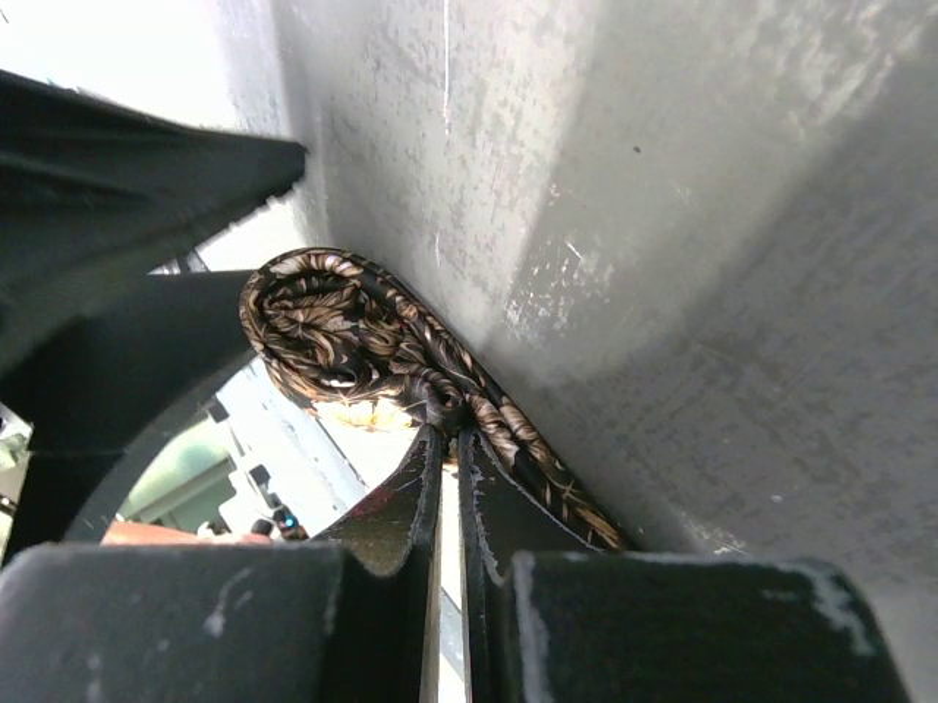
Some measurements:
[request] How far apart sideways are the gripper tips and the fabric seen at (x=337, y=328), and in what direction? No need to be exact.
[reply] Left by 1 in.
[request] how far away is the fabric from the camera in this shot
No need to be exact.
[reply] 6 in.
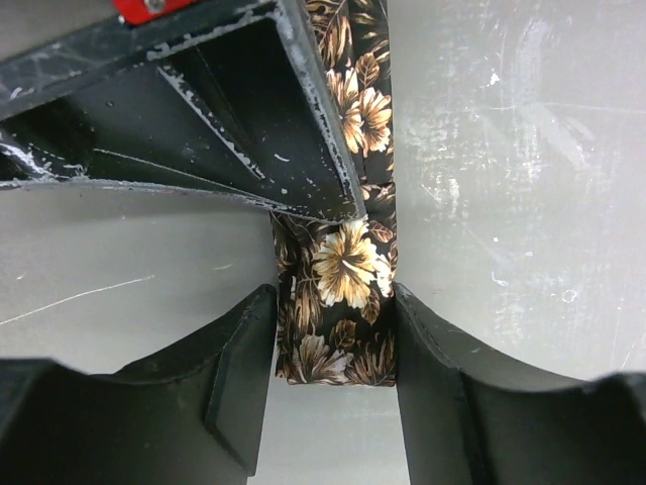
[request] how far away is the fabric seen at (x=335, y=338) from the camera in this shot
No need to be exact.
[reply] 5 in.
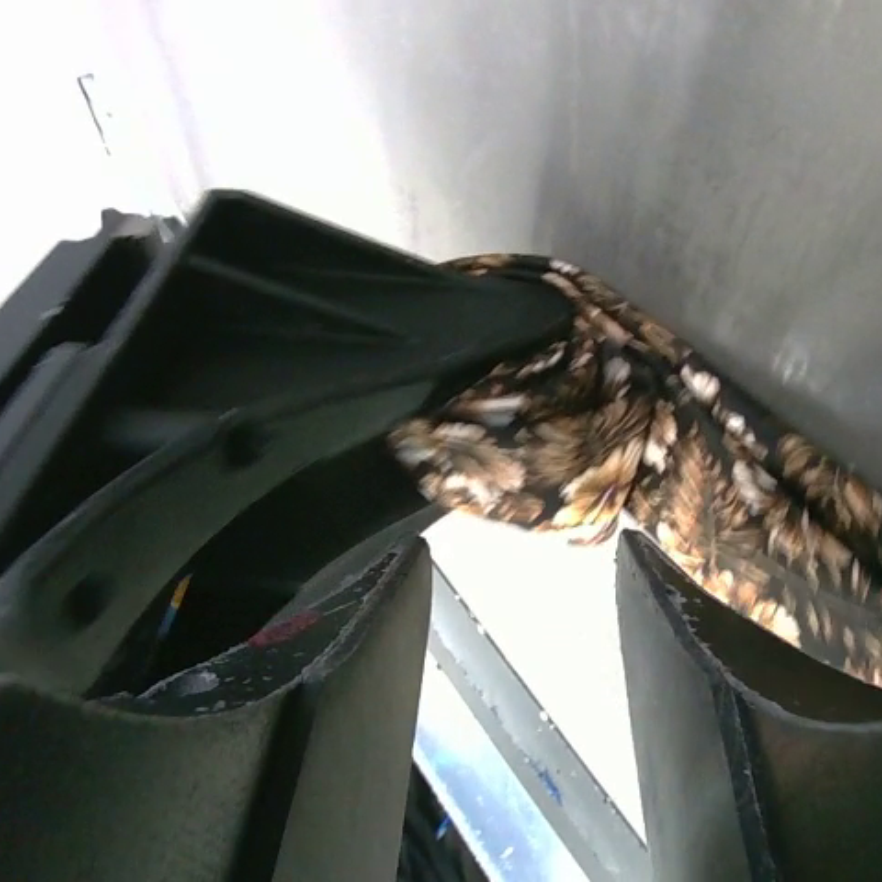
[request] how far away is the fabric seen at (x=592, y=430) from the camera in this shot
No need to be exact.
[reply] 6 in.
